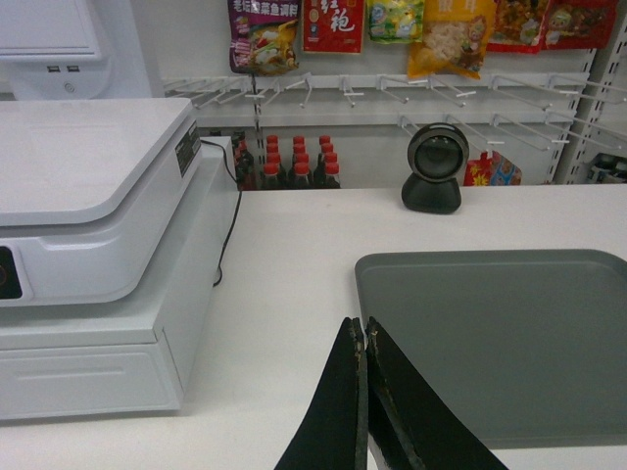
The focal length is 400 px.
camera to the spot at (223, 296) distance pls About 47.3 centimeters.
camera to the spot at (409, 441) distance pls About 6.6 centimeters.
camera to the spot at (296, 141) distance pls About 105.1 centimeters.
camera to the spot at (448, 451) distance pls About 6.3 centimeters.
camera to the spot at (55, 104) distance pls About 47.2 centimeters.
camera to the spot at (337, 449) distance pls About 6.3 centimeters.
